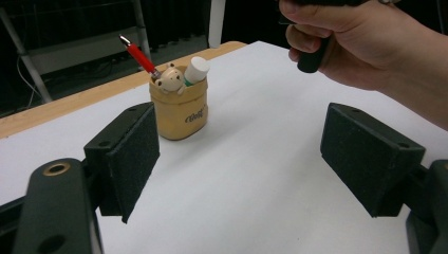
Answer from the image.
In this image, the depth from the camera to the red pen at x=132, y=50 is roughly 0.278 metres.
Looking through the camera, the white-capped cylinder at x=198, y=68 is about 0.282 metres away.
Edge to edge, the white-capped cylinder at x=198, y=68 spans 0.025 metres.
